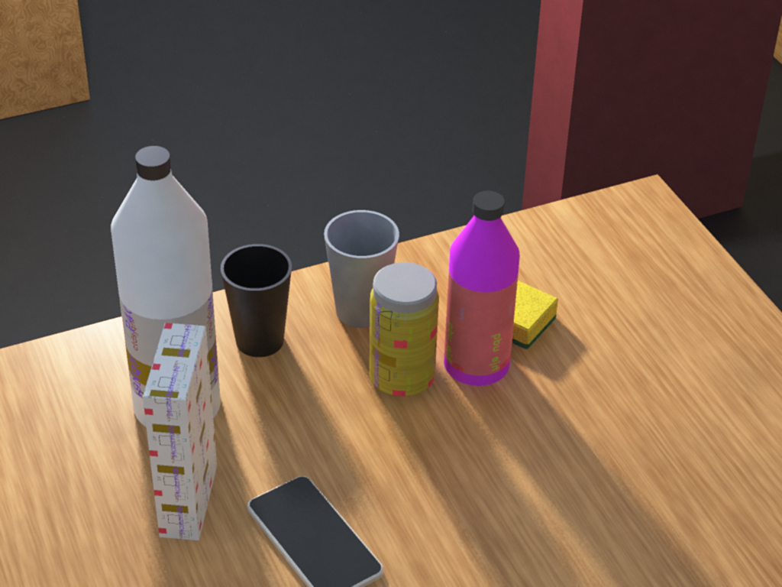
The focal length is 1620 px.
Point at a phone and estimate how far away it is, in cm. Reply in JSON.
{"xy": [314, 536], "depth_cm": 150.5}
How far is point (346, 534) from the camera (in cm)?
150.7
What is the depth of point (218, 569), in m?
1.484
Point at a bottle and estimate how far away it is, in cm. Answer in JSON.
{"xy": [161, 269], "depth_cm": 146.5}
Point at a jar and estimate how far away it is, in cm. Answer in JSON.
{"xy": [403, 329], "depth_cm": 158.4}
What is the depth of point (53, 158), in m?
3.481
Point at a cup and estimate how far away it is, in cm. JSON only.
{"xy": [260, 305], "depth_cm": 163.3}
